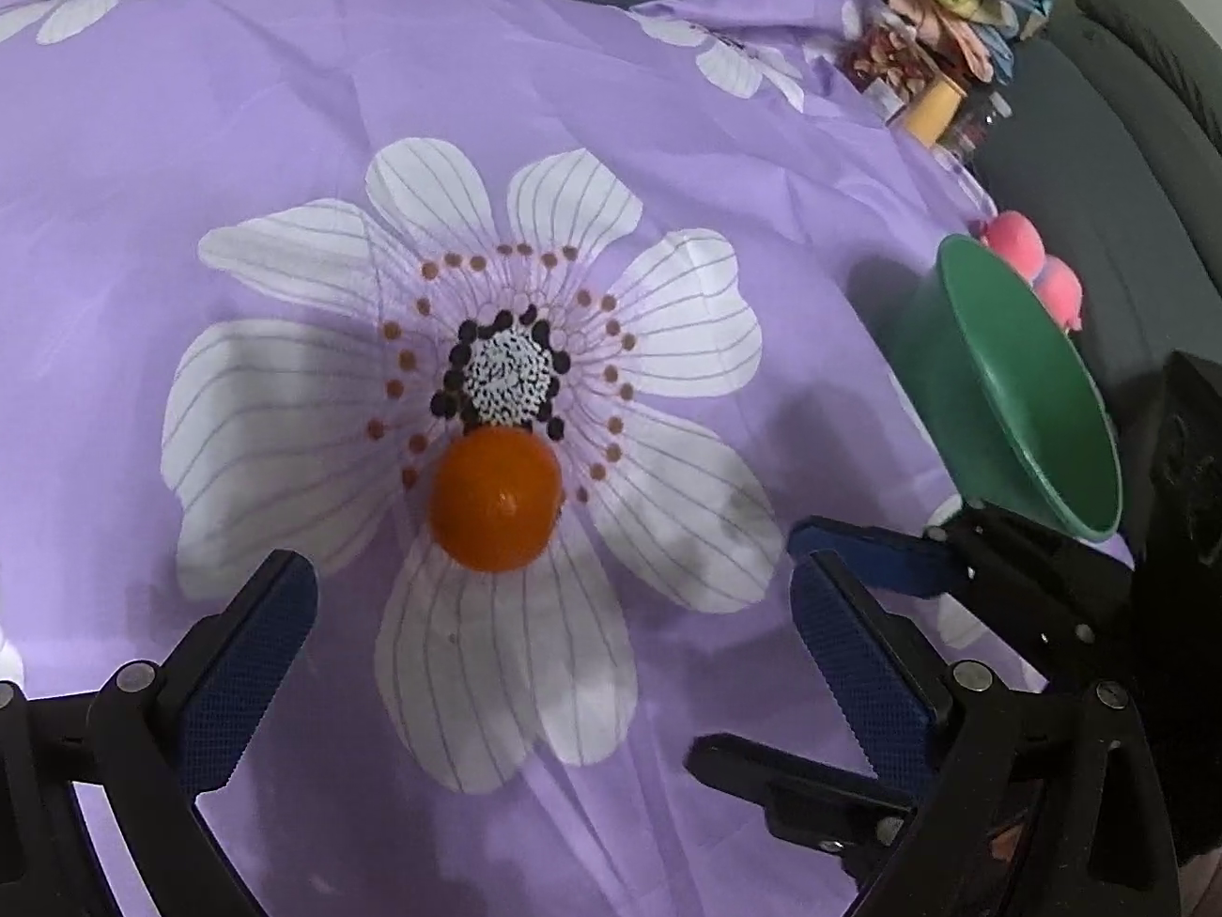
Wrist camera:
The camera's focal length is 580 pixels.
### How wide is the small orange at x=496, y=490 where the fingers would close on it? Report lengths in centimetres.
3.6 centimeters

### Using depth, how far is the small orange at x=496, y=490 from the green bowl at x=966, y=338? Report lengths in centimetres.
22.1 centimeters

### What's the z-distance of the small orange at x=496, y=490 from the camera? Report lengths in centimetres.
15.0 centimeters

